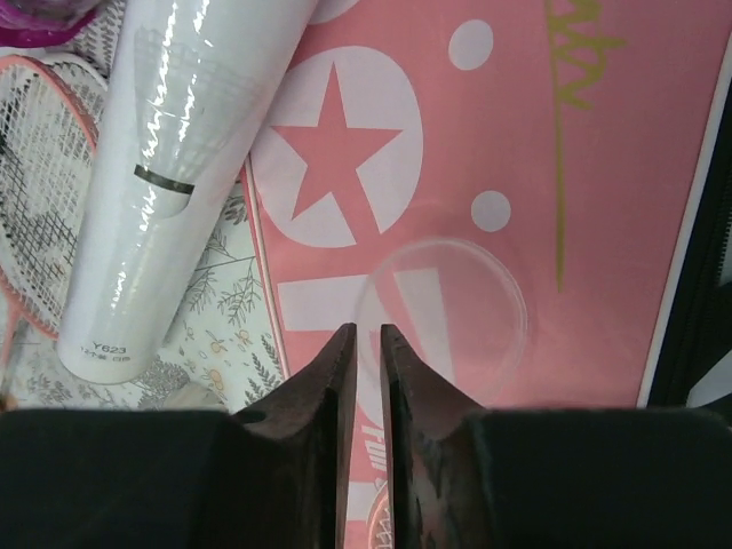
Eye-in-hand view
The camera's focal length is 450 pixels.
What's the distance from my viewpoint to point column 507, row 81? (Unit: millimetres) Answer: approximately 162 mm
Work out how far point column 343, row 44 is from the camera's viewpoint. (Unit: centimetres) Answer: approximately 19.4 cm
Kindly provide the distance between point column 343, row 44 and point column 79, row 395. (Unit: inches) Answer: approximately 17.3 in
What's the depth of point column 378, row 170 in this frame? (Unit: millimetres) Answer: approximately 200 mm
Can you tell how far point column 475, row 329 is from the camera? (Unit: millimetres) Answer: approximately 187 mm
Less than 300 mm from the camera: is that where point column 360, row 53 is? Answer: yes
